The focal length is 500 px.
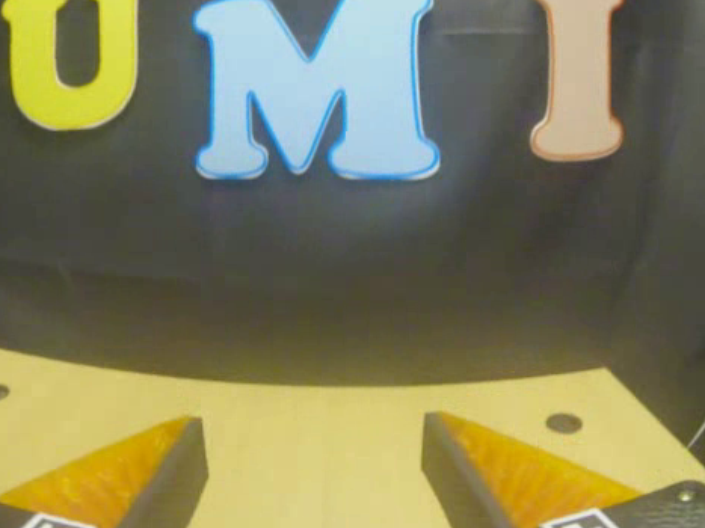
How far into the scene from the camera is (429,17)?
1.851 feet

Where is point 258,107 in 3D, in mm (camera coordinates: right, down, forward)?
(-122, -237, 626)

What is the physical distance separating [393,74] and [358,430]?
0.530m

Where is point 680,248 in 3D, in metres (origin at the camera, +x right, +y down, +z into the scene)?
(0.494, -0.020, 0.631)

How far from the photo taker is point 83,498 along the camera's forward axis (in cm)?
9.0

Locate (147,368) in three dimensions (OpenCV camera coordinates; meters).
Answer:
(-0.349, 0.209, 0.788)

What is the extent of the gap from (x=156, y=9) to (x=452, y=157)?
0.487 m

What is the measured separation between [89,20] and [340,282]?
0.605 meters

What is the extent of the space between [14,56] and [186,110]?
14.62 inches

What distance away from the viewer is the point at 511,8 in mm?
549

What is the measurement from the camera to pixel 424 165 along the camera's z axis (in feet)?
2.051

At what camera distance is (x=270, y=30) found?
0.588 meters

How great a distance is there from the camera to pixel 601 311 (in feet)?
2.253

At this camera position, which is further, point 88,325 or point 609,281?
point 88,325

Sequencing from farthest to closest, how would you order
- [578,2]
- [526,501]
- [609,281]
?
[609,281] → [578,2] → [526,501]

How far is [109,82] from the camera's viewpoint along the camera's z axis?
63.6 cm

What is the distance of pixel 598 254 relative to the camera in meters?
0.656

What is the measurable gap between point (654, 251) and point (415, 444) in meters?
0.459

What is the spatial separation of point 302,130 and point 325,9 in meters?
0.189

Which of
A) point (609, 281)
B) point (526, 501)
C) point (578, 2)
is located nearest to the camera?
point (526, 501)

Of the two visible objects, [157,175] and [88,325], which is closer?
[157,175]

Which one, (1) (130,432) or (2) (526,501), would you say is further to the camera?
(1) (130,432)

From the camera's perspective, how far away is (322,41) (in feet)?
1.924
